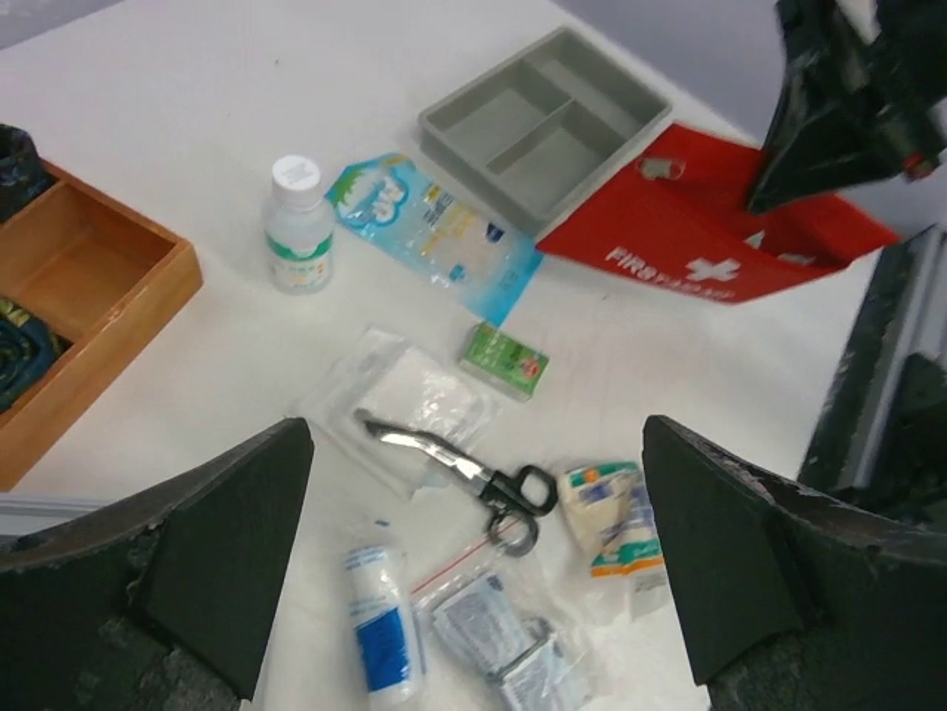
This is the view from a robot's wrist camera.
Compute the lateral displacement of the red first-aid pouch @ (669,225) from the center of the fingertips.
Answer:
right 119 millimetres
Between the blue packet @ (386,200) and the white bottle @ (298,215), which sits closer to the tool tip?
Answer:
the white bottle
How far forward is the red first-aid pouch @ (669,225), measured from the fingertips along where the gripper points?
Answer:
around 205 millimetres
